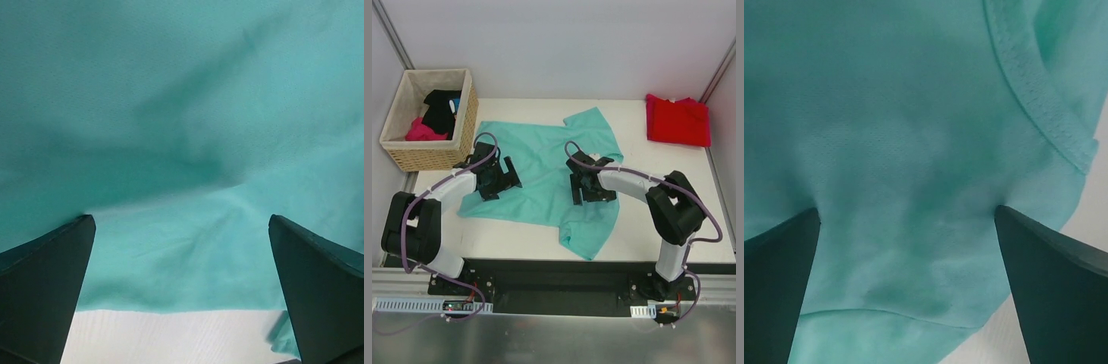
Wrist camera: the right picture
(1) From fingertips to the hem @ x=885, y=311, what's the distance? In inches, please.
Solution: 3.0 inches.
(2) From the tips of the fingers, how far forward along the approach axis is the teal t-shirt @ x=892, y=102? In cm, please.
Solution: 2.0 centimeters.
